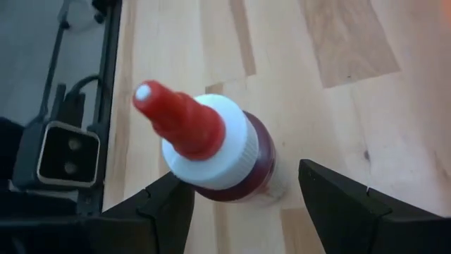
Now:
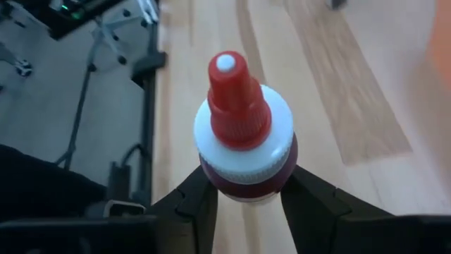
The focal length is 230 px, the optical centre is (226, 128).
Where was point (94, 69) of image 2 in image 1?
[68, 26]
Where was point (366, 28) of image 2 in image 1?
out of view
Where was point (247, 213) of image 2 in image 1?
hidden
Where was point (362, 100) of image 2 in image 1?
[350, 18]
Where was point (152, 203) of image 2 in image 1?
[109, 136]
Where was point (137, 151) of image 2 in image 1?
[95, 82]
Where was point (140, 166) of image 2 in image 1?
[98, 97]
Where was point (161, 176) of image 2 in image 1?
[121, 107]
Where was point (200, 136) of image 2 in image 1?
moved
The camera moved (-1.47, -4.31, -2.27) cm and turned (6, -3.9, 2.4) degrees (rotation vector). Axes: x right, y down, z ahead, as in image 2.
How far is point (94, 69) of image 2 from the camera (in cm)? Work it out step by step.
In image 1: (68, 26)
Lens distortion: small
Corrected for the turn = (68, 26) rotated by (-6, 3.9, -2.4) degrees = (92, 63)
Disparity in y = 63 - 69 = -6 px, too small to triangulate
Estimated depth ≈ 211.6 cm
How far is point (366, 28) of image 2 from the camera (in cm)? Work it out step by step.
In image 1: out of view, so can't triangulate
Estimated depth ≈ 21.3 cm
